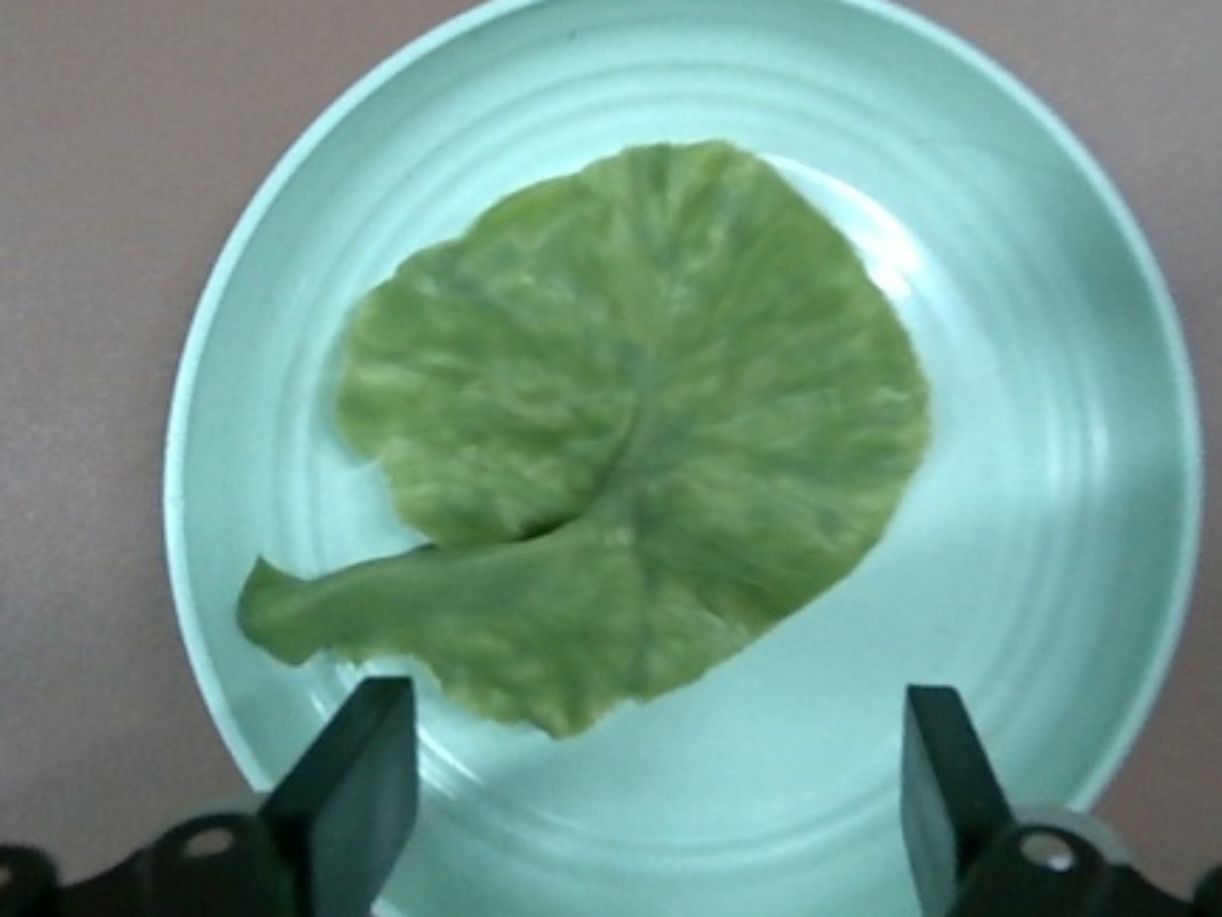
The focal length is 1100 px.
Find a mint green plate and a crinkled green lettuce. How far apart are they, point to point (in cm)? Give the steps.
Mint green plate: pixel (697, 853), depth ≈ 21.8 cm
Crinkled green lettuce: pixel (635, 400), depth ≈ 22.0 cm
Difference in the image plane ≈ 9.1 cm
Depth difference = 22.0 - 21.8 = 0.2 cm
Total distance = √(difference in the image plane² + depth difference²) = √(9.1² + 0.2²) = 9.1 cm
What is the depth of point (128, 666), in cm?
21.5
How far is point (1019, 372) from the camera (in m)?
0.239
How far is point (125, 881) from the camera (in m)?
0.114
